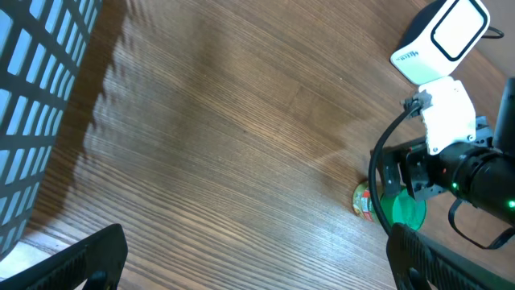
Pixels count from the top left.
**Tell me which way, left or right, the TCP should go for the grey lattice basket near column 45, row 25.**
For the grey lattice basket, it's left.

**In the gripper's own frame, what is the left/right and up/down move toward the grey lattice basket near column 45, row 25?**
You'd move 139 mm to the left and 68 mm up.

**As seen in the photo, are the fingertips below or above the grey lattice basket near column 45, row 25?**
In the photo, the fingertips are below the grey lattice basket near column 45, row 25.

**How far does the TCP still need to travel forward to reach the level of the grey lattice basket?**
Looks like 116 mm.

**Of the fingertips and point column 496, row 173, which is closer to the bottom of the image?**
The fingertips are closer to the bottom edge than point column 496, row 173.

